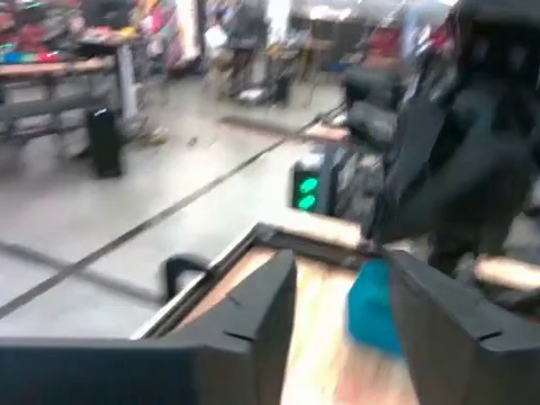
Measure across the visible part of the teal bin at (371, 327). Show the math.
Actual size ≈ 12.4 cm
Edge pixels: (362, 266), (376, 347)
Size in the image = √((376 - 362)² + (347 - 266)²) = 82 px
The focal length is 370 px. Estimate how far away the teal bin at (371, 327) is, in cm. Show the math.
Depth = focal length · actual size / size in the image = 370 · 12.4 / 82 = 56.0 cm
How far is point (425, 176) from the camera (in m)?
0.185
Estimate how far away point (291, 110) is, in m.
5.566
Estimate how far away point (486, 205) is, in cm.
18.1
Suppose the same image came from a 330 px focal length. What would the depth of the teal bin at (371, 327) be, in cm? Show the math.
Depth = focal length · actual size / size in the image = 330 · 12.4 / 82 = 49.9 cm
